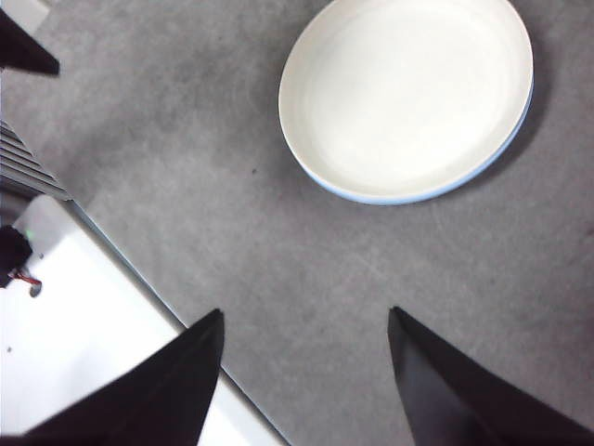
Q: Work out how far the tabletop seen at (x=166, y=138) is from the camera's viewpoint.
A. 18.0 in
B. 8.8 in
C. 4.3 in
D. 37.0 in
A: A.
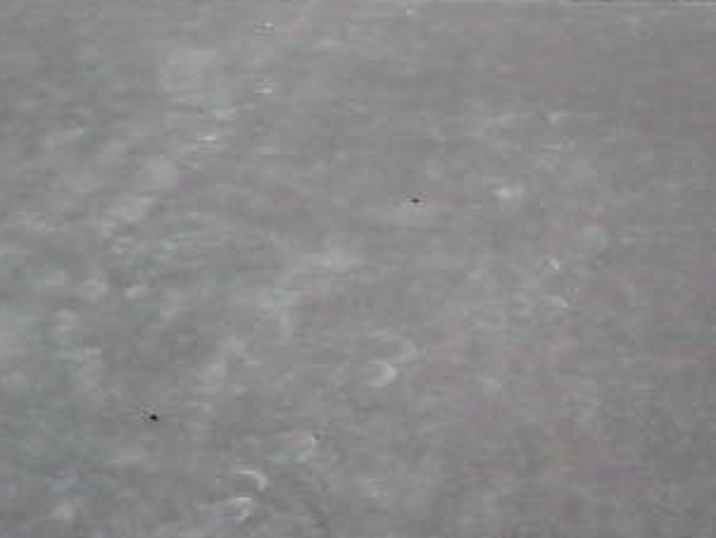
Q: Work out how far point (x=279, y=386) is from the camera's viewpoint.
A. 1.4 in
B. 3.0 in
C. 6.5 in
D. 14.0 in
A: D.
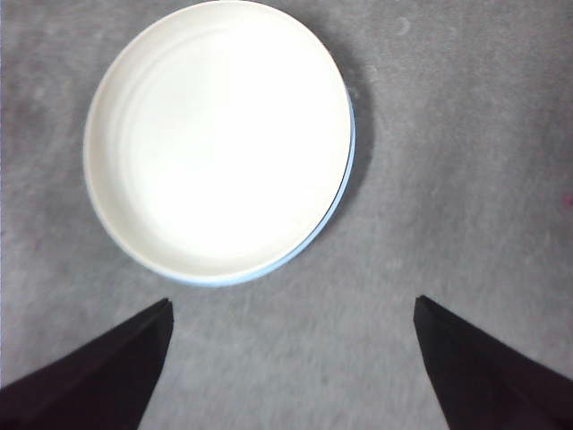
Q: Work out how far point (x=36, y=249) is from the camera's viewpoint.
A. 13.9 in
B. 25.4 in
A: A.
